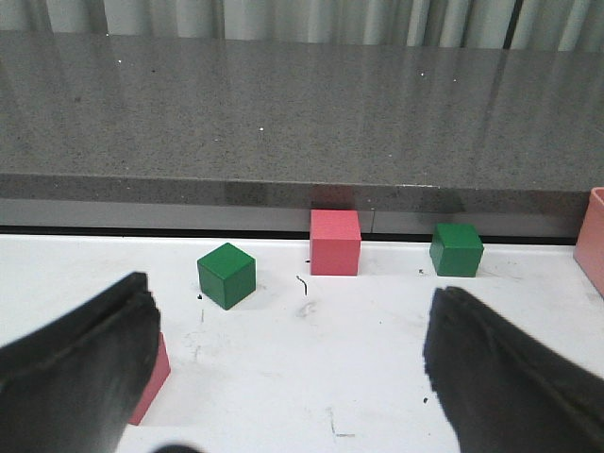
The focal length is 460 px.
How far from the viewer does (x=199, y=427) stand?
416 mm

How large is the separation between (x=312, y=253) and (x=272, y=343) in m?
0.120

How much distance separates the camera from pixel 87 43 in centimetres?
103.4

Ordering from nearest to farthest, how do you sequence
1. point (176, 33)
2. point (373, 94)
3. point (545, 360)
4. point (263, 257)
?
point (545, 360), point (263, 257), point (373, 94), point (176, 33)

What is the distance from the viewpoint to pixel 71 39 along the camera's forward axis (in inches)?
41.63

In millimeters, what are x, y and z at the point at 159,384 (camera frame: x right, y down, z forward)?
(-136, 171, 444)

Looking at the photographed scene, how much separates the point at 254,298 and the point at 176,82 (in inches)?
19.36

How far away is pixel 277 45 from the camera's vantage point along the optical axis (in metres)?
1.077

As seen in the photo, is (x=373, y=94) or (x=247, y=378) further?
(x=373, y=94)

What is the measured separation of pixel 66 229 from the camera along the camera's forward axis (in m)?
0.641

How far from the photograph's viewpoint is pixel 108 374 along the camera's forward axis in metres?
0.087

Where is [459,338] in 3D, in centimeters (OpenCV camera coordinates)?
(3.3, 2.8, 9.8)

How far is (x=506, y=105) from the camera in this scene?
0.817 metres

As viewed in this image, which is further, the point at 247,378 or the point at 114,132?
the point at 114,132

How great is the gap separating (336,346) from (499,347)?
42.8 cm

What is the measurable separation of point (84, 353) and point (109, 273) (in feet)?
1.776

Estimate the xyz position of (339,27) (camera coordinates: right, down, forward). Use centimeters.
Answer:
(8.8, -42.9, 112.4)

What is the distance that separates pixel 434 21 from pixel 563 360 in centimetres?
117.2

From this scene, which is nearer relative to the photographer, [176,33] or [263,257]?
[263,257]

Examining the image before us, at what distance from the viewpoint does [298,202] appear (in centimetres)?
60.7

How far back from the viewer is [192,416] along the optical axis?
0.425 metres

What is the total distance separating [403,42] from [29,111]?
82.2 centimetres

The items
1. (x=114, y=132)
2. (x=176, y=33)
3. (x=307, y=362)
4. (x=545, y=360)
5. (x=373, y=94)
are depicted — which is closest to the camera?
(x=545, y=360)
